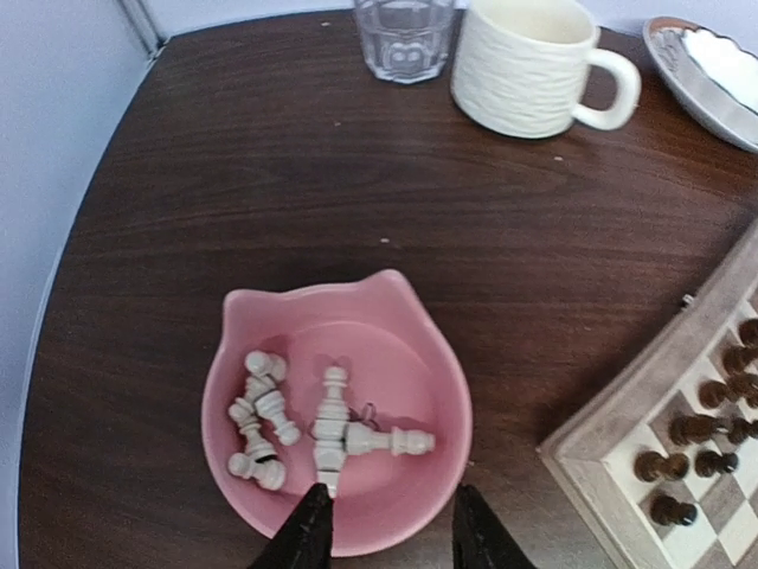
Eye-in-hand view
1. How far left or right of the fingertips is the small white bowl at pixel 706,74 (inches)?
right 10.7
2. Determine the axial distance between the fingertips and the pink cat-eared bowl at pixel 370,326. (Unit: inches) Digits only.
4.9
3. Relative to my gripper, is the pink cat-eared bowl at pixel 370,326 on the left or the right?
left
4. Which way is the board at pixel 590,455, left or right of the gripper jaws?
right
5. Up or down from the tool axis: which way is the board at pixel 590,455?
down
